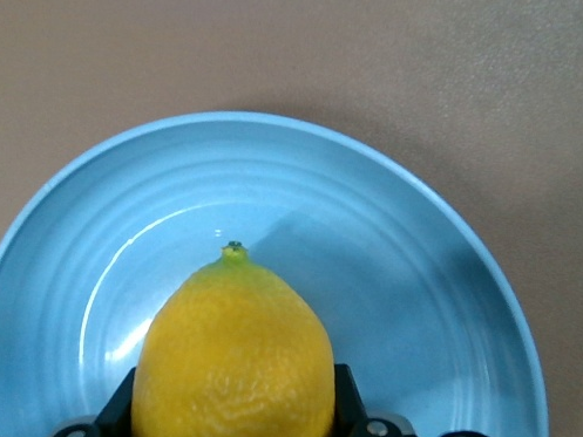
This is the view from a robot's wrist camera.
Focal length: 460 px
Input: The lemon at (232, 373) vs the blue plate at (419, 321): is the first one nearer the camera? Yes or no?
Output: yes
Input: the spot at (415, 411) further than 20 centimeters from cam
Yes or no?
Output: no
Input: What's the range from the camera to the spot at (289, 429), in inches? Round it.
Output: The camera is 4 inches from the spot at (289, 429).
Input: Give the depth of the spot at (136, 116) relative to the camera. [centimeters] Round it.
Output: Its depth is about 17 centimeters.
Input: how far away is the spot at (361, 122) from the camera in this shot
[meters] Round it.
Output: Maybe 0.16 meters.
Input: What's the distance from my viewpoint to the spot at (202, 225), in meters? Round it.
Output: It's roughly 0.16 meters from the lens.
